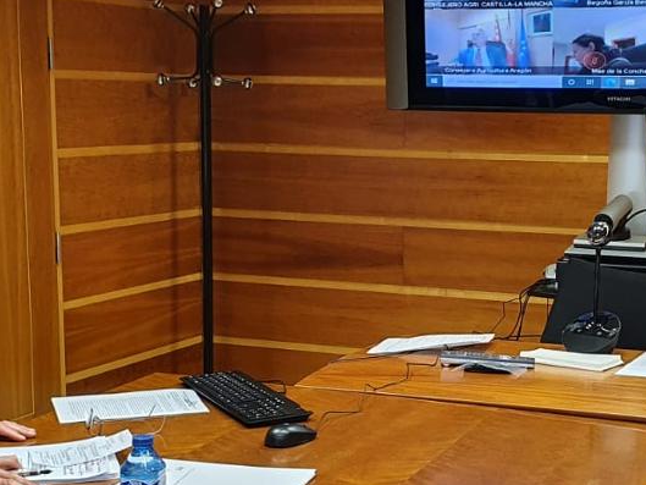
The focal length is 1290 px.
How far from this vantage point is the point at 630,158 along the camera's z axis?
3.91 meters

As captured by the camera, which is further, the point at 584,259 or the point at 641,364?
the point at 584,259

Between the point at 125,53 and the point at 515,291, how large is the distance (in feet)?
5.67

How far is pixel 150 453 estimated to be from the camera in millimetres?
1973

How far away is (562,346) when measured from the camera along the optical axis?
3.31 m

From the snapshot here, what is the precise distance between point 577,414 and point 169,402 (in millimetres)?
852

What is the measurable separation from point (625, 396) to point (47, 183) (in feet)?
8.24

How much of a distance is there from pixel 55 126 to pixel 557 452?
276 centimetres

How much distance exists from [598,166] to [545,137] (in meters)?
0.23

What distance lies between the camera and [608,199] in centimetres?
401

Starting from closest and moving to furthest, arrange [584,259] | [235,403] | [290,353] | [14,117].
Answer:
[235,403] < [584,259] < [14,117] < [290,353]

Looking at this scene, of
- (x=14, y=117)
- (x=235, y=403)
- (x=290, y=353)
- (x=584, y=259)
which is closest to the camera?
(x=235, y=403)

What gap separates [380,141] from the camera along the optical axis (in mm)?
5039

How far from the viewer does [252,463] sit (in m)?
2.30

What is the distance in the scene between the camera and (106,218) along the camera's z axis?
488 cm

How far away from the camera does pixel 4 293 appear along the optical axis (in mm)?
4469

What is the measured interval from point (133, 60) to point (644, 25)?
2024 mm

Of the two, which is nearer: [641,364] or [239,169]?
[641,364]

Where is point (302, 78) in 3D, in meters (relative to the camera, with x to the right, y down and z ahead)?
(-0.08, -0.65, 5.13)

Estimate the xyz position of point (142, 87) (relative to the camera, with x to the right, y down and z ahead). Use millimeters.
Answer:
(-694, -595, 4994)

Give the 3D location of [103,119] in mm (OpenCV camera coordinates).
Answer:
(-815, -457, 4820)

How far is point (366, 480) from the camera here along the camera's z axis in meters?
2.21
